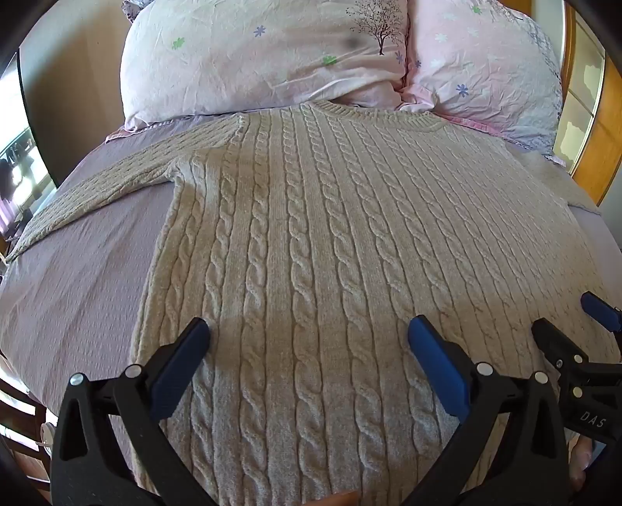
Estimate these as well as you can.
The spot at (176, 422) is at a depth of 8.2 cm.
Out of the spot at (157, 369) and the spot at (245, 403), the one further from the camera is the spot at (245, 403).
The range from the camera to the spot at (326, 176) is 19.2 cm.
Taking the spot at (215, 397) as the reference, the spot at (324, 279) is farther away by 4.0 cm.
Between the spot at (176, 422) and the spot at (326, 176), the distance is 20.0 cm.
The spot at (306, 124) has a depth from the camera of 26.9 cm.
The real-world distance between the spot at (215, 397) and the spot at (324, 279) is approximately 8.5 cm.
